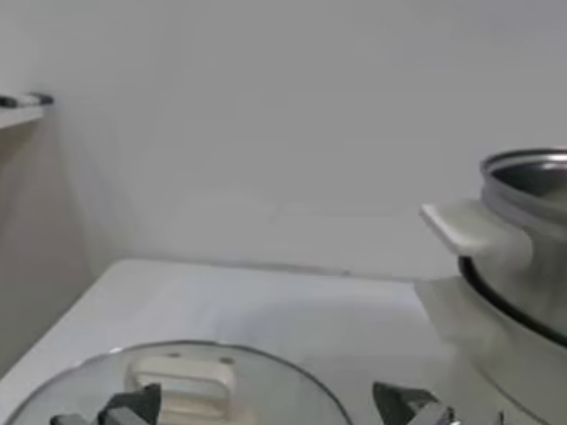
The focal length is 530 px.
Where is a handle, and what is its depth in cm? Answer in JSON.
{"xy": [475, 234], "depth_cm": 31.3}
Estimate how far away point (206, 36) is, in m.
0.64
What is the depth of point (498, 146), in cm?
64.3
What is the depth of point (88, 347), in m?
0.55
